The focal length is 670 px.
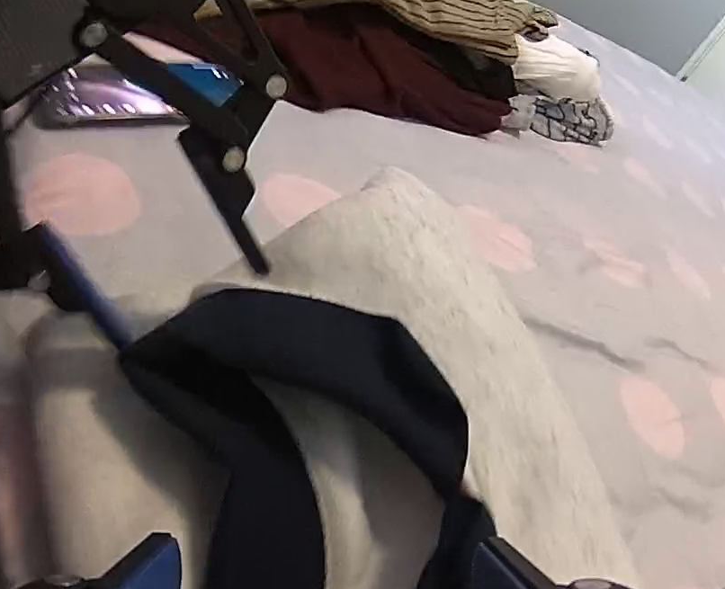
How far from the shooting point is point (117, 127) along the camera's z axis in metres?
0.399

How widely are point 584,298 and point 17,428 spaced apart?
1.367ft

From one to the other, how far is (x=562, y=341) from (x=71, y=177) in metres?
0.338

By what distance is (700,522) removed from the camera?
1.355 ft

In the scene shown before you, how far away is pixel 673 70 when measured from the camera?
8.478ft

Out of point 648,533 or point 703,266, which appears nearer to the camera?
point 648,533

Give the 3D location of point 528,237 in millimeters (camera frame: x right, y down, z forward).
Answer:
(132, -47, 528)

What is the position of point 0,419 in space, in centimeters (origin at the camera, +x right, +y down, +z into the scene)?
(-14.5, 4.7, 23.9)

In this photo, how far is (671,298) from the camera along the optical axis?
23.76 inches

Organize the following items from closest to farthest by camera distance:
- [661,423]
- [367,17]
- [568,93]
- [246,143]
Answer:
[246,143], [661,423], [367,17], [568,93]

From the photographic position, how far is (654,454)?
433 mm

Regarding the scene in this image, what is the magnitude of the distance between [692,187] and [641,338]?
0.493m

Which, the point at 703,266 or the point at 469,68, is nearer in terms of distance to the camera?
the point at 469,68

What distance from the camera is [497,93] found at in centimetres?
61.0

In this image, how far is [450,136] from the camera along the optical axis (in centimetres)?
57.9

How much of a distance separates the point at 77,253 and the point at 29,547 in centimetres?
16.1

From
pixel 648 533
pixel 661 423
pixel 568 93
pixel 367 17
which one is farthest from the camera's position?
pixel 568 93

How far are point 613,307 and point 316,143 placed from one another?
27.1 cm

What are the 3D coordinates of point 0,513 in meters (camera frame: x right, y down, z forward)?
(-0.136, 0.078, 0.216)

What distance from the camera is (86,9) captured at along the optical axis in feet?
0.539

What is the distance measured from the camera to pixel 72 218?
0.335m

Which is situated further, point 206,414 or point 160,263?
point 160,263

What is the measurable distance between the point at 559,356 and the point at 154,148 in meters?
0.300
